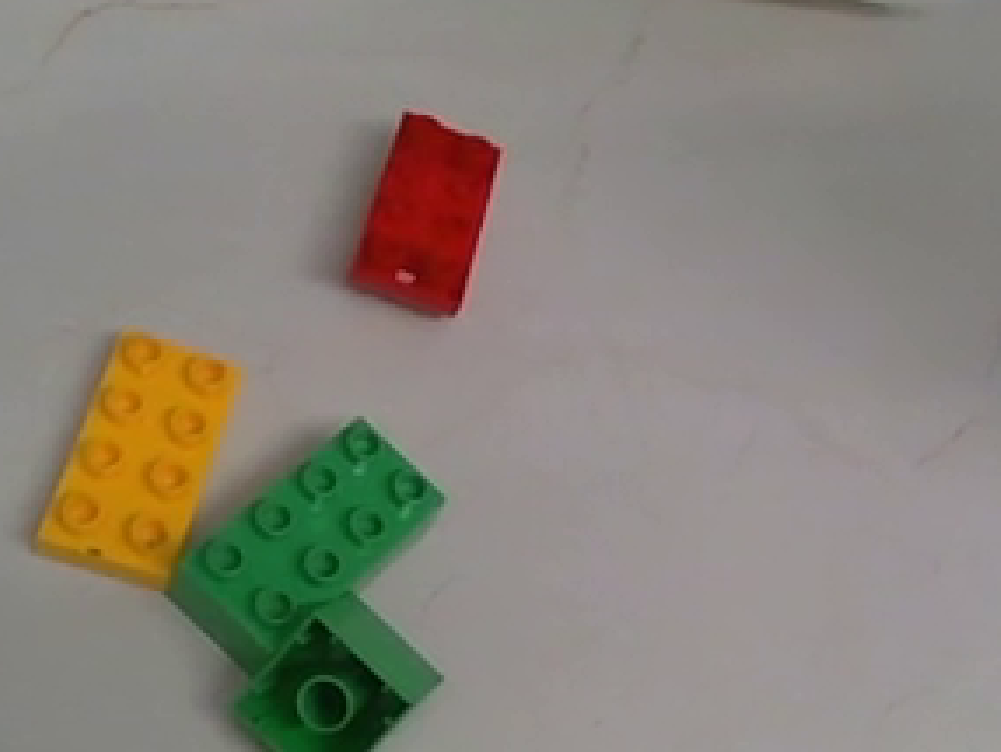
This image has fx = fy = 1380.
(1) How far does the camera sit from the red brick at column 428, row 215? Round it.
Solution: about 15 in
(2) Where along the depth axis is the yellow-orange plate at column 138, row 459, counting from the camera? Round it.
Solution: about 13 in
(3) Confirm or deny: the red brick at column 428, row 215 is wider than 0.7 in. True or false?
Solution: true
